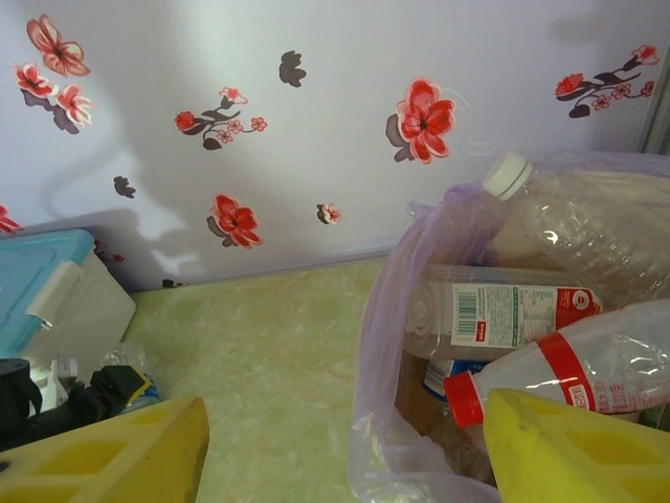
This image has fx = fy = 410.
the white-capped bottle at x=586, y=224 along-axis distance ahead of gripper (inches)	8.5
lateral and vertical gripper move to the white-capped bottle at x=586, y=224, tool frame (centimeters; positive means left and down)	[-18.5, 3.7]
